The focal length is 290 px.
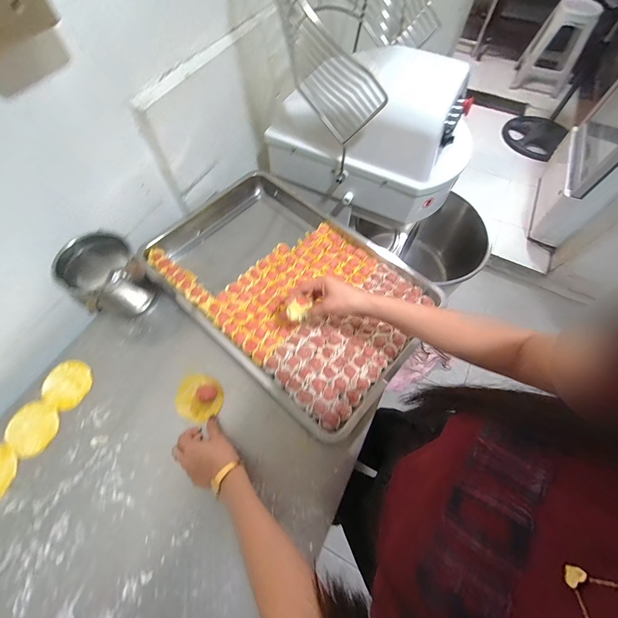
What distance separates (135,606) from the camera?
40.8 centimetres

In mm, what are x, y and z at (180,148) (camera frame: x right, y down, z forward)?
(-286, -358, 642)

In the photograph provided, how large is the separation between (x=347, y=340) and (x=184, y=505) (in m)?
0.39

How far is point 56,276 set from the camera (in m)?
0.50

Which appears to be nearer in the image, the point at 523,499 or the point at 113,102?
the point at 523,499

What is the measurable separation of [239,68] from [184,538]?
0.99 meters

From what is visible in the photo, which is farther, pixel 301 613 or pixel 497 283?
pixel 497 283

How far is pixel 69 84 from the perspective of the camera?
0.48 m

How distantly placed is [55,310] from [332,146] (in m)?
0.71

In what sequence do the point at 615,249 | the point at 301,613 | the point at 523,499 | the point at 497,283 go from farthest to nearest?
the point at 497,283, the point at 615,249, the point at 301,613, the point at 523,499

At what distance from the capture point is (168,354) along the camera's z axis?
1.898 ft

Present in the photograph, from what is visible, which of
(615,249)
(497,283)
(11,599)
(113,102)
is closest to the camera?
(11,599)

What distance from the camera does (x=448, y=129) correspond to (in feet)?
2.19

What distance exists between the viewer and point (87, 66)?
49.1cm

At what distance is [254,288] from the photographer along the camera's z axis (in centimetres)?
61.5

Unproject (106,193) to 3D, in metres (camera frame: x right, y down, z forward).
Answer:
(-0.411, -0.234, 0.582)

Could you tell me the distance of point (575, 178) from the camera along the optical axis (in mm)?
1265

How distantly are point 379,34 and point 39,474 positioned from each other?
122.5 centimetres

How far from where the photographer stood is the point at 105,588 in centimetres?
41.8

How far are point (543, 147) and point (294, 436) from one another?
2.44m

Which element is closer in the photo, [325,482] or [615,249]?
[325,482]

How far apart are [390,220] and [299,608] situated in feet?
2.66

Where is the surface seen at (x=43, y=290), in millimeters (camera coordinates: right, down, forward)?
(-526, -36, 570)
